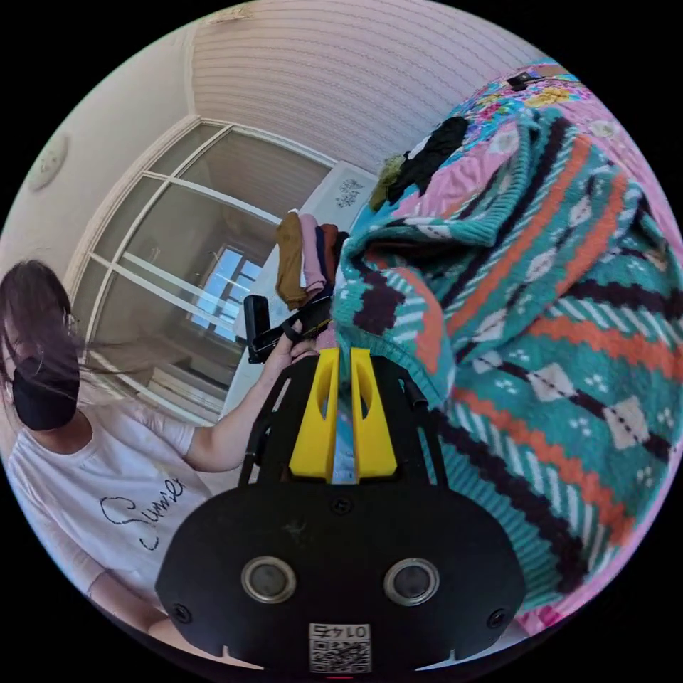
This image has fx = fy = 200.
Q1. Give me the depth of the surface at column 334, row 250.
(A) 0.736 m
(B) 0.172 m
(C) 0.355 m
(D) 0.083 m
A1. (A)

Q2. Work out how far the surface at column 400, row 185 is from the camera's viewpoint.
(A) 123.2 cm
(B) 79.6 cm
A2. (B)

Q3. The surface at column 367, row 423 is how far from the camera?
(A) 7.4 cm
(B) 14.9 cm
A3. (A)

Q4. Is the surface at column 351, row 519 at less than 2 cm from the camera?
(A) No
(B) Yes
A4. (A)

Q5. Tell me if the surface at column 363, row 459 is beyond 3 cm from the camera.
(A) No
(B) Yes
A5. (B)

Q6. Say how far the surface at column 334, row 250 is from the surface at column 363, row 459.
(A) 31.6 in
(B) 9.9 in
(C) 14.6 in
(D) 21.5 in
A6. (A)

